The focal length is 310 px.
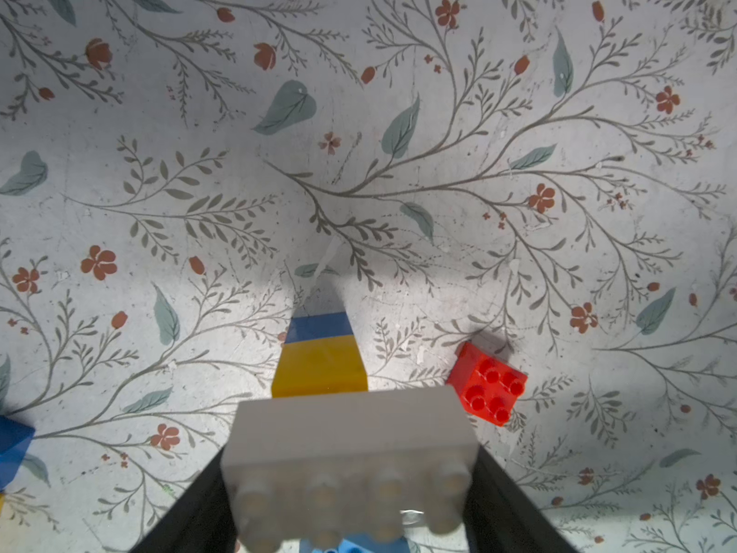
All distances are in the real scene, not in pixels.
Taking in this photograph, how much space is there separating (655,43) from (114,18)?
0.28 metres

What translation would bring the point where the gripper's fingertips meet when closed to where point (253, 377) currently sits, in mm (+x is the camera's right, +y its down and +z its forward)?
(-60, 3, 76)

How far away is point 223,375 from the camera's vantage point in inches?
6.63

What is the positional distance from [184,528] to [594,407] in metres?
0.24

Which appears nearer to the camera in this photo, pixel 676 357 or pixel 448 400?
pixel 448 400

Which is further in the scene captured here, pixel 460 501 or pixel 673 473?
pixel 673 473

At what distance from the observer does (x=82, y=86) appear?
5.46 inches

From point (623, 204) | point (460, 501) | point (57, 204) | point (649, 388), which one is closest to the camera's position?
point (460, 501)

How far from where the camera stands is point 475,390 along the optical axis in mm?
174

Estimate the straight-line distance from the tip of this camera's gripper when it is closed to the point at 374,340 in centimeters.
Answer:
8.8

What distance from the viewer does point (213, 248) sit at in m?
0.16

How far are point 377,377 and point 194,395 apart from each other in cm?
10.4

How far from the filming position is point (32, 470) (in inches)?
6.20

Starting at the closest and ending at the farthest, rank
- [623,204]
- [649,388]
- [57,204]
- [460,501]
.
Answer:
[460,501], [57,204], [623,204], [649,388]

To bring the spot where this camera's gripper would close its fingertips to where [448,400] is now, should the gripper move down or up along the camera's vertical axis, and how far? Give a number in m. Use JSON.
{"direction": "up", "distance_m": 0.020}

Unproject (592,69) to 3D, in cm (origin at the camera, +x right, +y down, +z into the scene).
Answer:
(12.4, -10.8, 18.1)

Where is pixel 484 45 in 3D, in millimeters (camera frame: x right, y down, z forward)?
(61, -115, 169)

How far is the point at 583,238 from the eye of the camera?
19.4cm

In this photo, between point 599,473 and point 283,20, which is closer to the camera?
point 283,20

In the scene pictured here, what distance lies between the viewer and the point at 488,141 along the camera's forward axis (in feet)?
0.58

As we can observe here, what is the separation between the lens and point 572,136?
184 millimetres

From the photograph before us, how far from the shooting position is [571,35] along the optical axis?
176 millimetres

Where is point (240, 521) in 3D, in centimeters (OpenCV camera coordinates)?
(-2.9, 5.2, 6.8)

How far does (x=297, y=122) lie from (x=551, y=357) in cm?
19.9

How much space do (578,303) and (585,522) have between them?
0.484 ft

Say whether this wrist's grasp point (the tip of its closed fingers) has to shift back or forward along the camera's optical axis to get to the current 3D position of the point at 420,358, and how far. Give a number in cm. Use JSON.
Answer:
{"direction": "forward", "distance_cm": 9.3}

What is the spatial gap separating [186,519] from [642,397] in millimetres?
270
